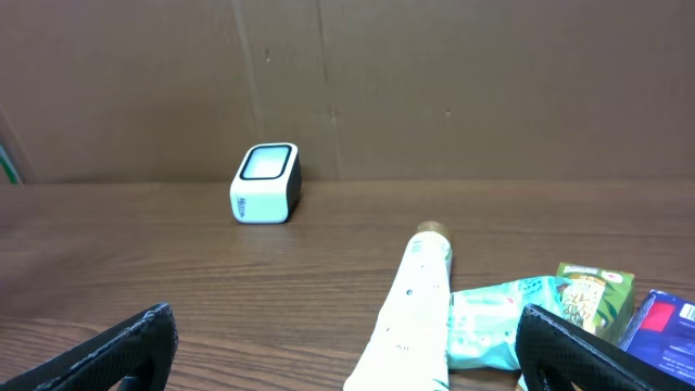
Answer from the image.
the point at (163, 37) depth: 625 mm.
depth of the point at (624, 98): 502 mm.
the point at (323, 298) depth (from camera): 375 mm.
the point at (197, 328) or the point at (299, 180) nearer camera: The point at (197, 328).
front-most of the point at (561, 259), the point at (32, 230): The point at (561, 259).
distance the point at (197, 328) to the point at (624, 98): 634 mm.
